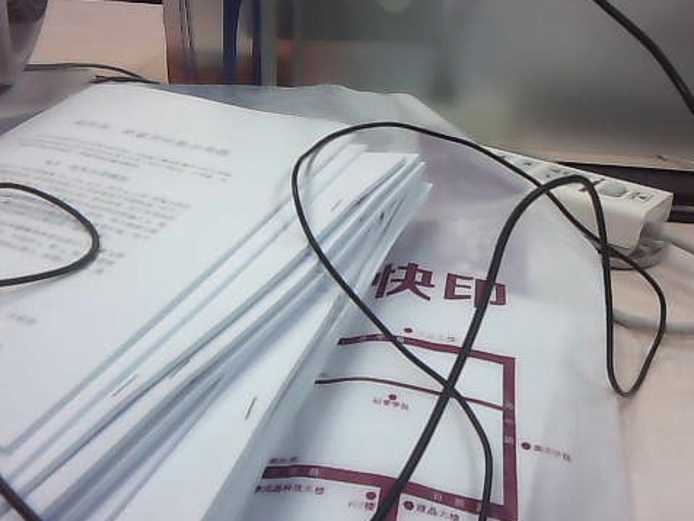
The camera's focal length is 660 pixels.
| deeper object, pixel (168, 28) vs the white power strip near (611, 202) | pixel (168, 28) |
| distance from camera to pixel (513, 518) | 24.1 centimetres |
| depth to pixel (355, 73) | 64.4 centimetres |
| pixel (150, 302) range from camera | 25.9 centimetres |
